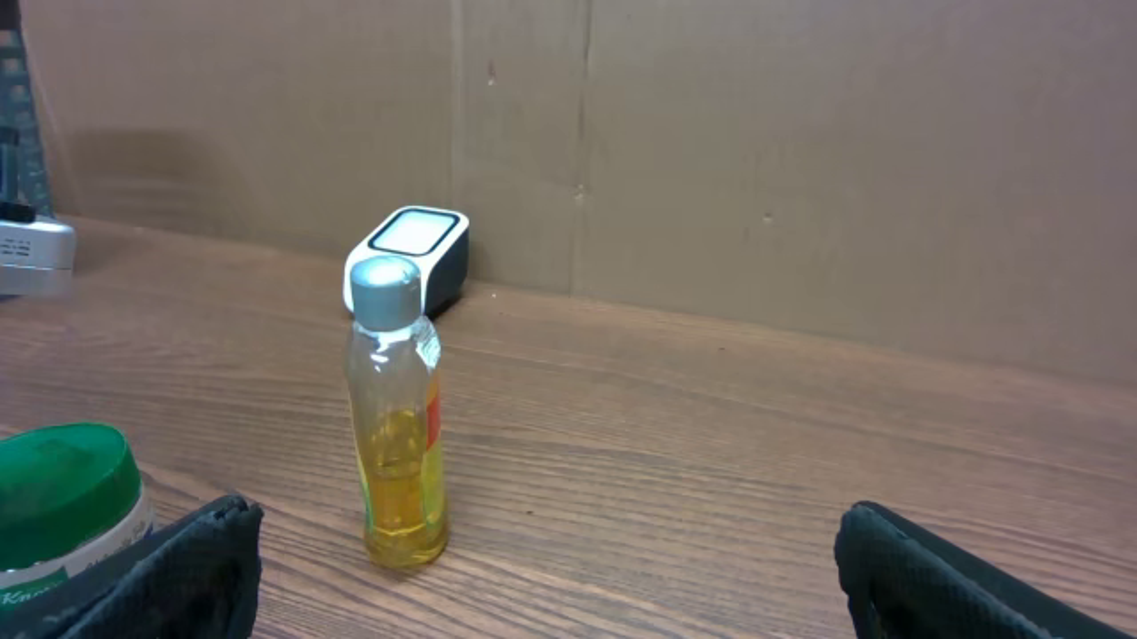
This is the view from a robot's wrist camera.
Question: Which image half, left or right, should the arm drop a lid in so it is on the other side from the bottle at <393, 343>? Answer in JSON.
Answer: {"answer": "right"}

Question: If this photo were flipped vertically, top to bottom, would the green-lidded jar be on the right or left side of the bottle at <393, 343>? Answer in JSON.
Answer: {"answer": "left"}

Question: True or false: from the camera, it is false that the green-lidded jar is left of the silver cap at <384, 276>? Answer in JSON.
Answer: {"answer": "false"}

